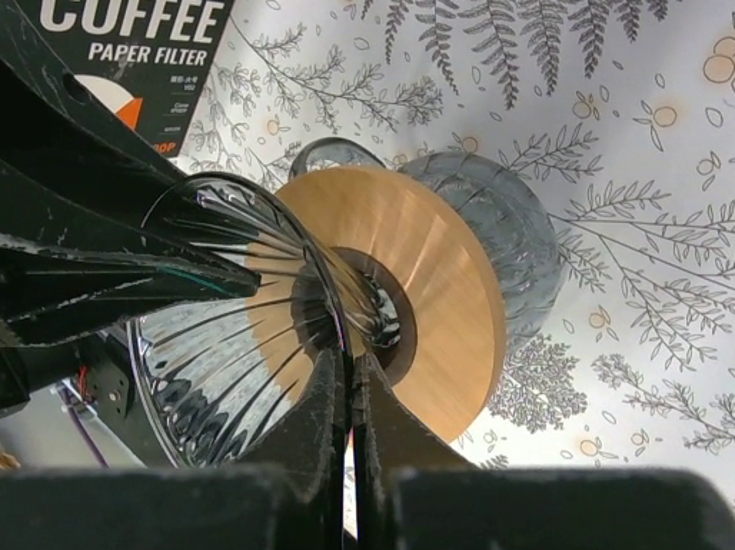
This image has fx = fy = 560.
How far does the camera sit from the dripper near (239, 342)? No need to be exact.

0.22 m

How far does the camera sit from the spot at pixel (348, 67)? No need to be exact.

0.32 m

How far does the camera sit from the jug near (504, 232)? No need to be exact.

0.29 m

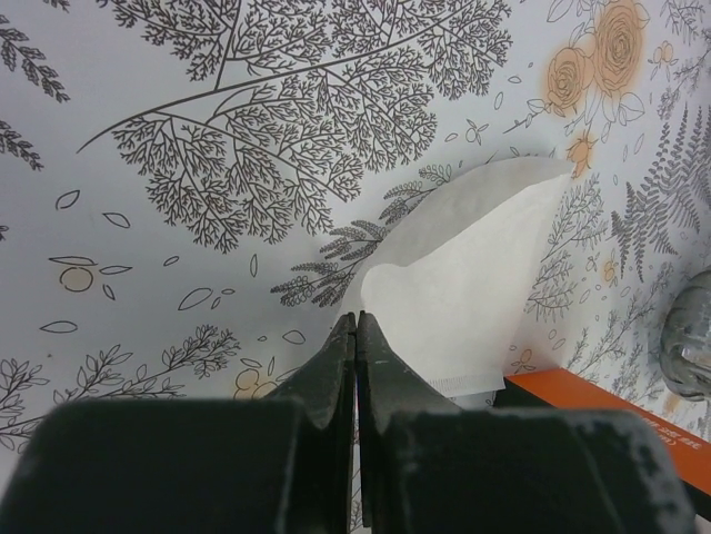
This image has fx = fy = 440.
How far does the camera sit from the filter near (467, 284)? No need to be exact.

0.19 m

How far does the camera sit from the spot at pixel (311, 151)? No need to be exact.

0.14 m

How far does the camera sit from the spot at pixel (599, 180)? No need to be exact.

0.23 m

